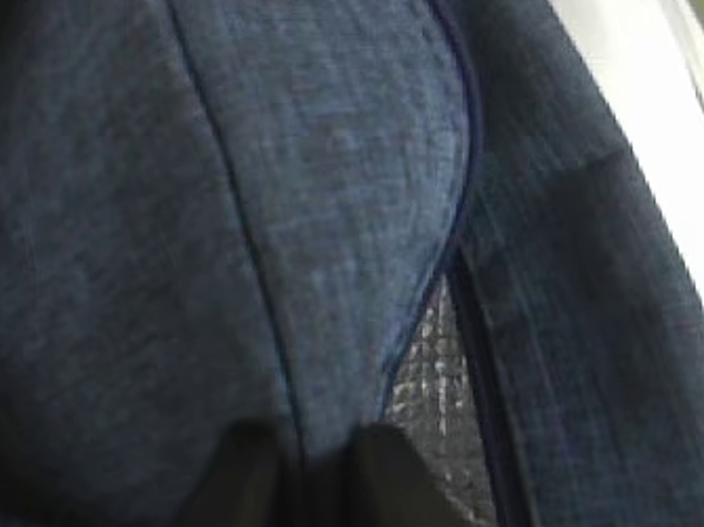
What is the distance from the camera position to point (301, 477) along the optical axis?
0.105 metres

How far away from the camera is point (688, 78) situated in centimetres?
51.4

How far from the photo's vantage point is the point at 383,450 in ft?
0.362

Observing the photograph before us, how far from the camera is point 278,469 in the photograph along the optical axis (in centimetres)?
10.4

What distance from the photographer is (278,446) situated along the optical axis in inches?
4.14

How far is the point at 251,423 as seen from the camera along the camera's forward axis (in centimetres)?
10.7

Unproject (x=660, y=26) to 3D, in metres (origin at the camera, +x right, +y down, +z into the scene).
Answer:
(0.152, -0.117, 0.514)

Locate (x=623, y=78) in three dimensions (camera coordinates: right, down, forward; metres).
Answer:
(0.127, -0.087, 0.490)

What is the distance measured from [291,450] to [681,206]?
16.46 inches

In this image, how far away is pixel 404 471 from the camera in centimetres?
10.5

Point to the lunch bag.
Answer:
(143,152)

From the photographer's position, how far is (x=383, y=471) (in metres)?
0.105
